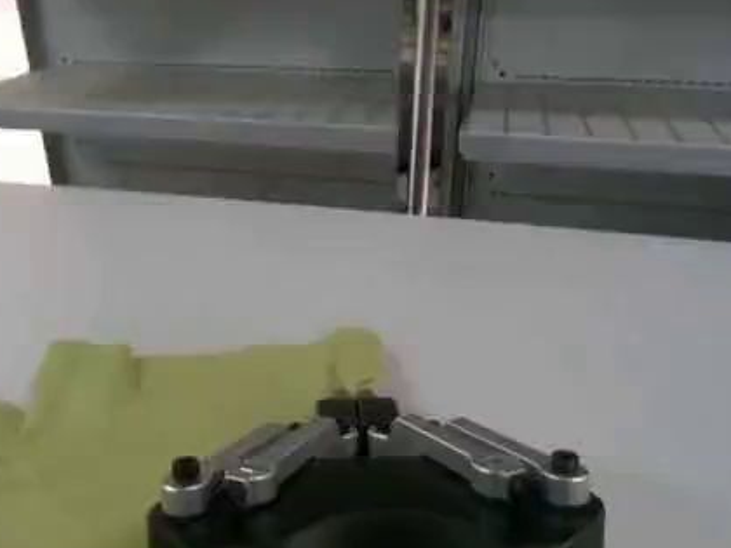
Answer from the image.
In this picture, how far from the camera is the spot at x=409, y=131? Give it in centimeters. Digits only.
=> 73.8
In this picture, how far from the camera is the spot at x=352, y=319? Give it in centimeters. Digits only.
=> 28.4
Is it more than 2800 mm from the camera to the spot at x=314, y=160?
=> no
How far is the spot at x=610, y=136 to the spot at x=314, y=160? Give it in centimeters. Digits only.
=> 62.6
